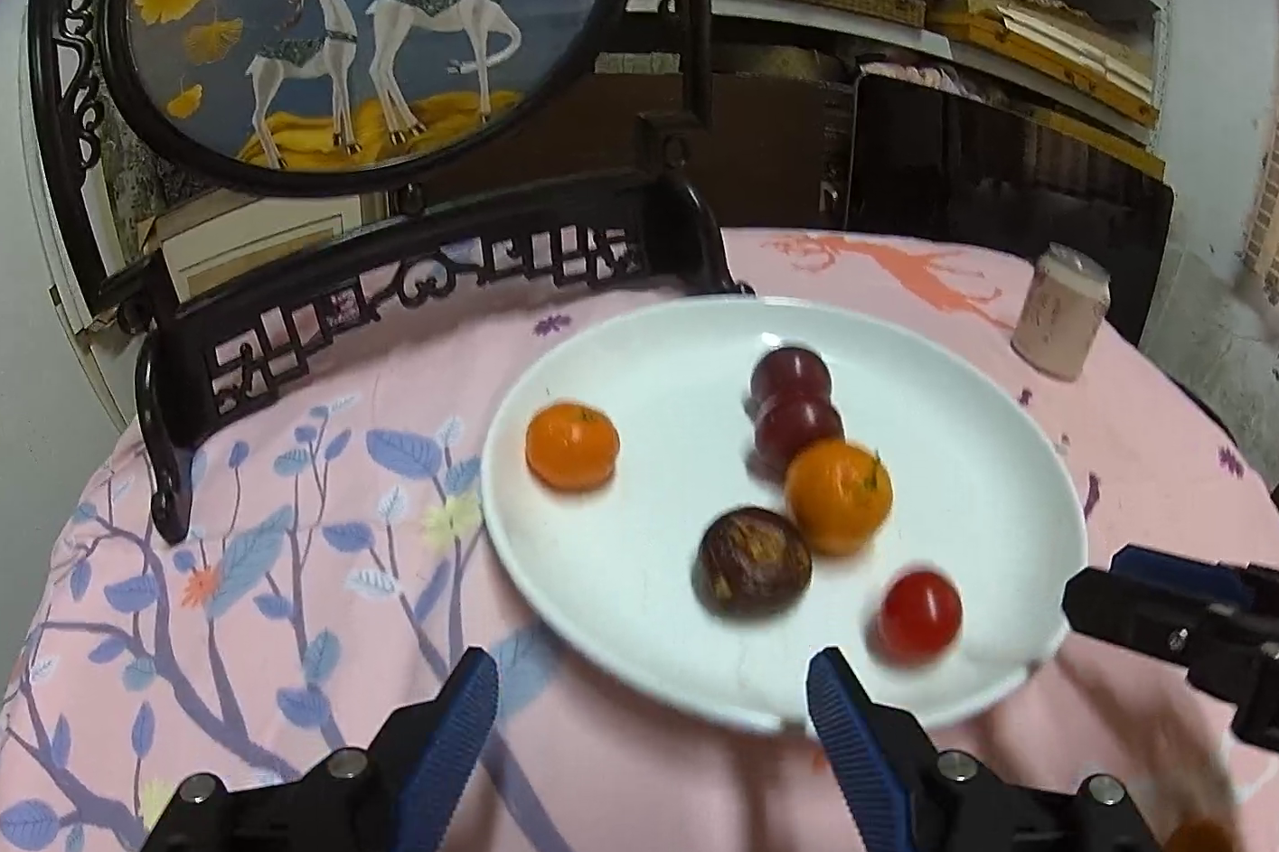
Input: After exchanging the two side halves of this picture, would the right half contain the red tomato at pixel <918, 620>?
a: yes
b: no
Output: b
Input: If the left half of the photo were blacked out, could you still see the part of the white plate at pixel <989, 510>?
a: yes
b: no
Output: a
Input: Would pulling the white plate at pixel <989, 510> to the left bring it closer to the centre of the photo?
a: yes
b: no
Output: a
